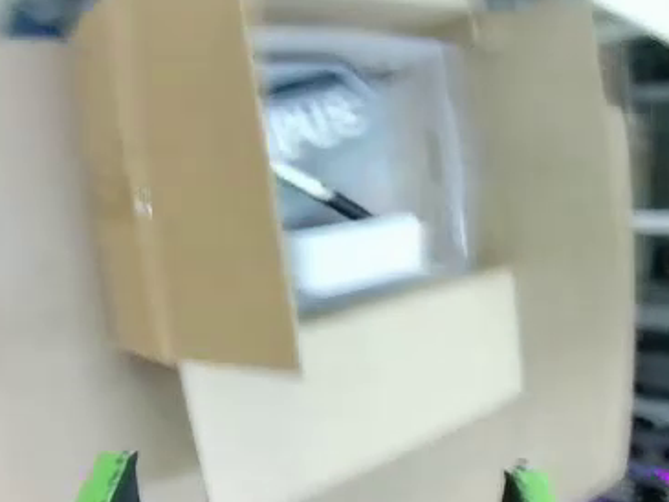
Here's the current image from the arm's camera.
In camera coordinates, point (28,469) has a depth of 0.445 metres.
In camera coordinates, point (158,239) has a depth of 0.395 metres.
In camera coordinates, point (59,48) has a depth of 0.465 metres.
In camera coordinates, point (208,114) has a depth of 0.342 metres.
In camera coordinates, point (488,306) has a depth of 0.597 metres.
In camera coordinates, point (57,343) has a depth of 0.465 metres.
